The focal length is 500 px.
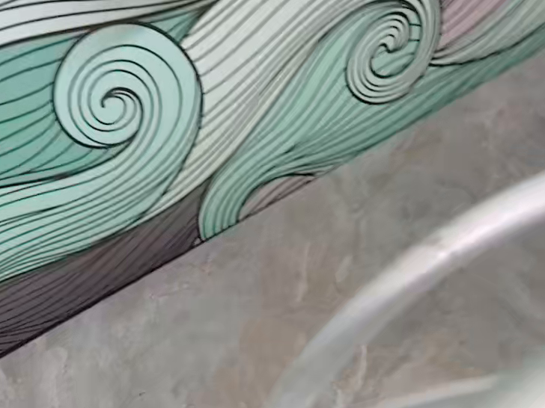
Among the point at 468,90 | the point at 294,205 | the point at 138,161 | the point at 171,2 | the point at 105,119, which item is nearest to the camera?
the point at 171,2

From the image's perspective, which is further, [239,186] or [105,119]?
[239,186]

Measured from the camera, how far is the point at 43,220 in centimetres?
53.5

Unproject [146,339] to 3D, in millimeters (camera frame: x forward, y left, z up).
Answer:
(538, 143, -143)

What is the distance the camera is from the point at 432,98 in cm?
64.5

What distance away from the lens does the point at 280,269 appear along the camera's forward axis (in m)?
0.551

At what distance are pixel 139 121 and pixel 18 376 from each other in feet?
1.037

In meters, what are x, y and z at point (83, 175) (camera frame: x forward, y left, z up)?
(0.527, 0.203, 0.026)

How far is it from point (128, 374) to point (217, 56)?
0.322m

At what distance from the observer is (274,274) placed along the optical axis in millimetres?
548

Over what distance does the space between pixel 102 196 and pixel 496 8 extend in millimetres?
480

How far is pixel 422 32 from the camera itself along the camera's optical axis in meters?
0.602

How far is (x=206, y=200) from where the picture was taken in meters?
0.608

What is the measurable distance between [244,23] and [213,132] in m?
0.109

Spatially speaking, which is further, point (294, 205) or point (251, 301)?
point (294, 205)

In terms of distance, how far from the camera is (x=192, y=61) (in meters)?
0.512

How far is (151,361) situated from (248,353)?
0.110m

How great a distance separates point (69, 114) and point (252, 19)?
0.197 meters

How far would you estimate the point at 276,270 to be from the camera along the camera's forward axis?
0.551 meters

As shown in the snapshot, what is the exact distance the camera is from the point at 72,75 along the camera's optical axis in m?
0.471

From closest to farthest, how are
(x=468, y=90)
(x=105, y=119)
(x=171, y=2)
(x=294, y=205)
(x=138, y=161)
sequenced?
1. (x=171, y=2)
2. (x=105, y=119)
3. (x=138, y=161)
4. (x=294, y=205)
5. (x=468, y=90)

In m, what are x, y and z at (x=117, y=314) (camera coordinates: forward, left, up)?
(0.572, 0.186, -0.124)
